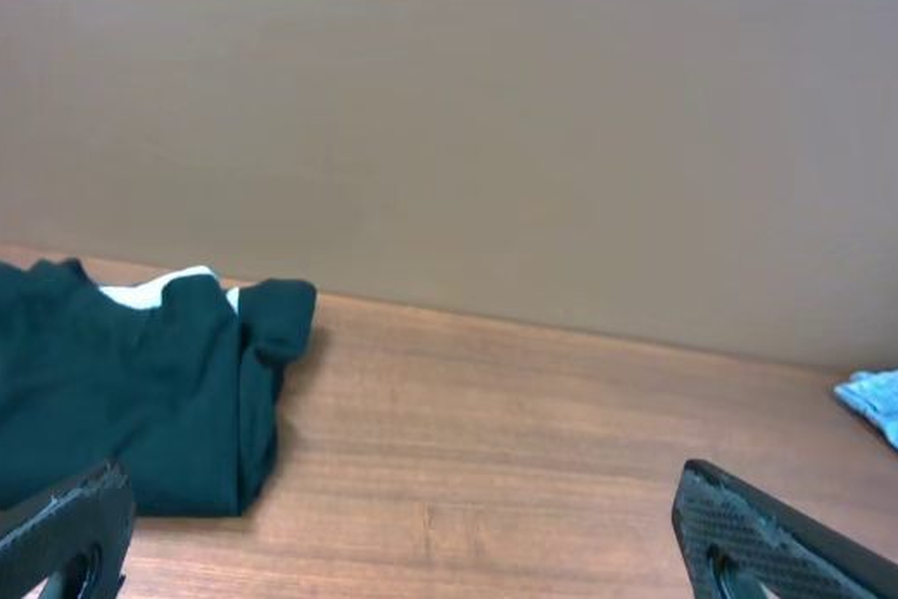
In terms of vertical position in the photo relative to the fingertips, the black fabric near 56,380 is further up.
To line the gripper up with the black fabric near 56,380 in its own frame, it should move 252 millimetres to the left and 161 millimetres down.
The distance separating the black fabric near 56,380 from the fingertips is 394 millimetres.
